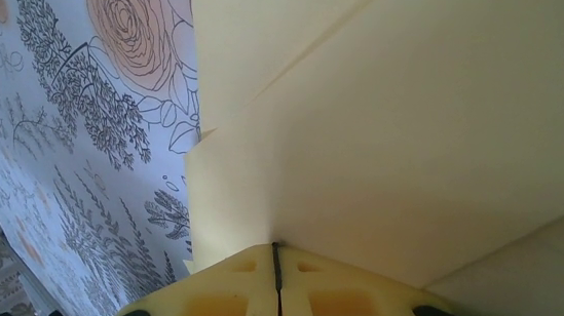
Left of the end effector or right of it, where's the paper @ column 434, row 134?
right
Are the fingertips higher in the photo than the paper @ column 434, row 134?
no
